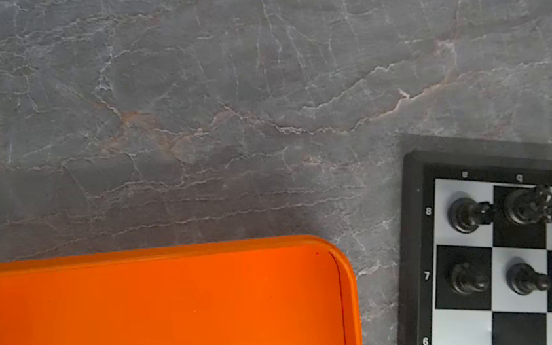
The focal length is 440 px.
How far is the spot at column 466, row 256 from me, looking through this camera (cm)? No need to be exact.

The camera is 22cm from the spot at column 466, row 256.

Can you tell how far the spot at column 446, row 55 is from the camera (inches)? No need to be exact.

I'd say 10in.

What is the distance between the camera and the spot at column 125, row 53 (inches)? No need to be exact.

Roughly 10in.

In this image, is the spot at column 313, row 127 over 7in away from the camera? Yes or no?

yes

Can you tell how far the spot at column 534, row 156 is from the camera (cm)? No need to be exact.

Roughly 24cm from the viewpoint.

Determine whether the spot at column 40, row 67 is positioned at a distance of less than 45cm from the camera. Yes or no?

yes

